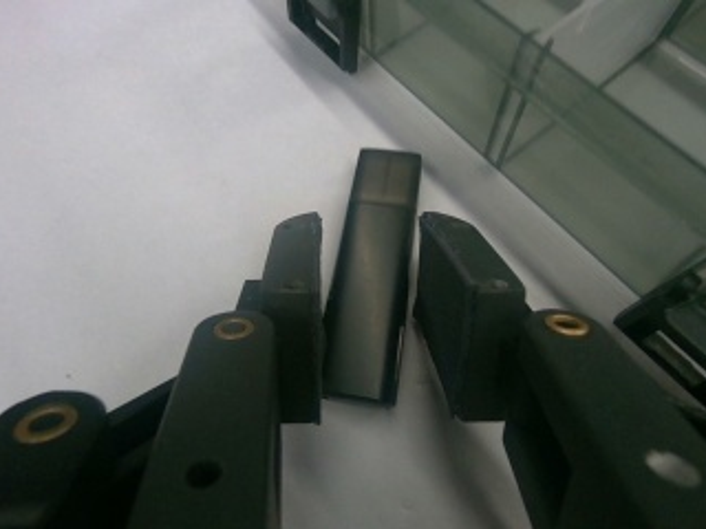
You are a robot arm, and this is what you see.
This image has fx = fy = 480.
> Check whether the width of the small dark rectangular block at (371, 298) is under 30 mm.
Yes.
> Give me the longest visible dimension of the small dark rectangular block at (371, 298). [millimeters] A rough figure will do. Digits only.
58
